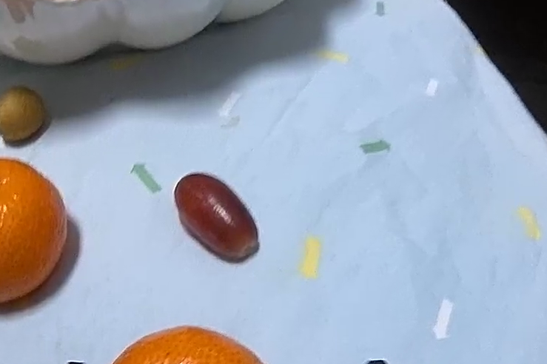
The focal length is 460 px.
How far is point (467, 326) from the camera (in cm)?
13.6
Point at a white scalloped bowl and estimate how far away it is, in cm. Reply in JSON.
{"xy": [101, 25], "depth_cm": 15.3}
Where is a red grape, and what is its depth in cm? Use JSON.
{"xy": [217, 216], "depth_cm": 14.2}
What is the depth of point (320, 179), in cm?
16.5
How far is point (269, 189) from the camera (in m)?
0.163
